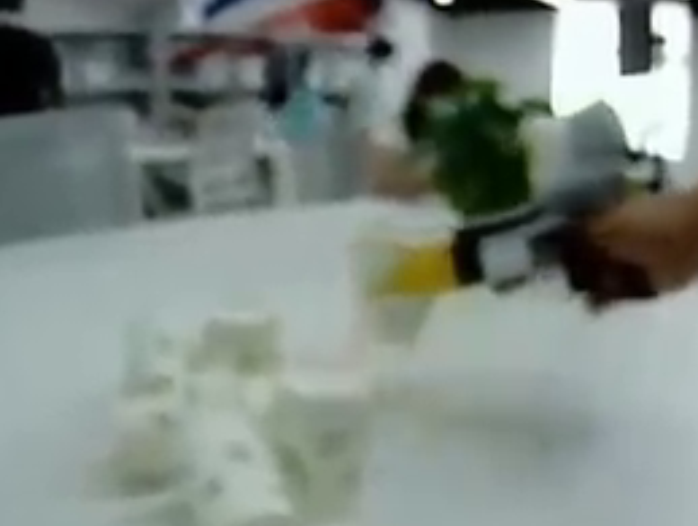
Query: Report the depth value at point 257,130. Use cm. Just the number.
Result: 315.8
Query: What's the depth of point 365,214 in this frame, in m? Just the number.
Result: 1.354
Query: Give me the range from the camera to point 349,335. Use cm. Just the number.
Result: 61.8
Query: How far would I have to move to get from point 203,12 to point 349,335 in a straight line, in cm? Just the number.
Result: 539.2
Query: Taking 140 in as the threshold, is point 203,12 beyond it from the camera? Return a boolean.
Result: True
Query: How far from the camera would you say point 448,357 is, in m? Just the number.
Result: 0.580
